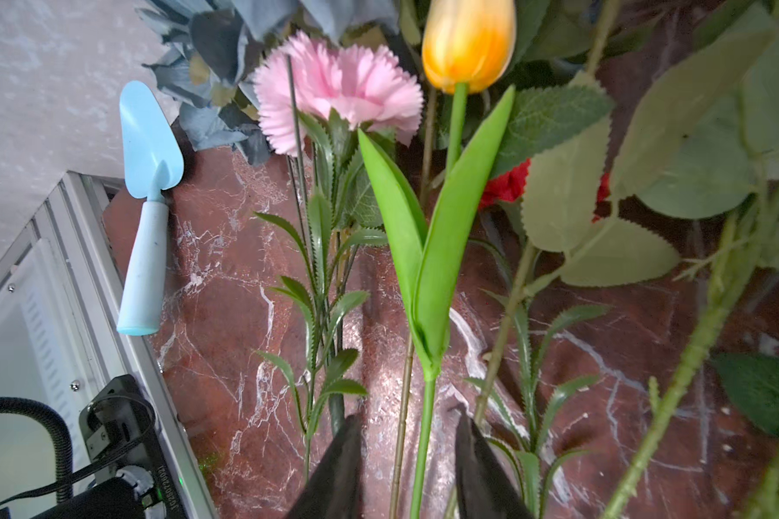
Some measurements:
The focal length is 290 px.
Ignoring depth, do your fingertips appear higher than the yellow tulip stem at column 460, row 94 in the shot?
No.
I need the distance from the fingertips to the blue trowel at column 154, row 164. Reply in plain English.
Straight-line range from the fingertips to the blue trowel: 30.4 cm.
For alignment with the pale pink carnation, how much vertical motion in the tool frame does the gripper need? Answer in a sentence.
To bring the jaws onto the pale pink carnation vertically in the wrist view, the gripper should travel 9.6 cm up.
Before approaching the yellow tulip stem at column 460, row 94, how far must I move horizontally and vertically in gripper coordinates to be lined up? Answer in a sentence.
The alignment correction needed for the yellow tulip stem at column 460, row 94 in the gripper's own frame is 2.0 cm right and 9.1 cm up.
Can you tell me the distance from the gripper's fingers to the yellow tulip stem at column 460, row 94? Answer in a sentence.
The distance from the fingertips to the yellow tulip stem at column 460, row 94 is 11.4 cm.
